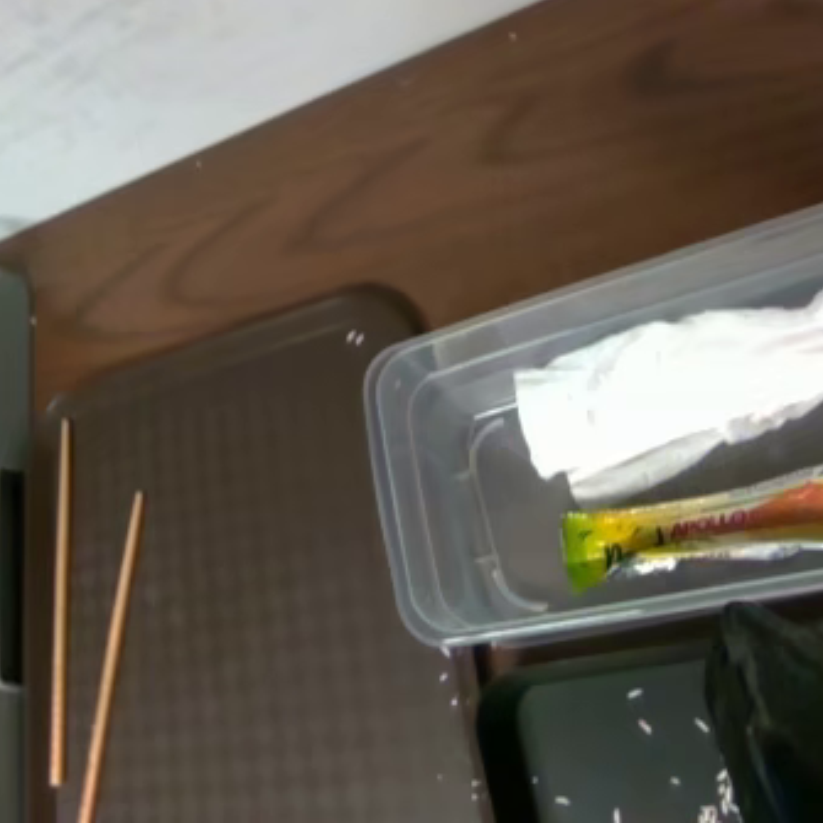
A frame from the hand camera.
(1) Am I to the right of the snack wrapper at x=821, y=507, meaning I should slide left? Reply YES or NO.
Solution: NO
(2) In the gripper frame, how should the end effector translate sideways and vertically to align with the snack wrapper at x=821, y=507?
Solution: right 21.7 cm, down 11.8 cm
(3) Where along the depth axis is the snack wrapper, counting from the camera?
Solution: approximately 33.5 cm
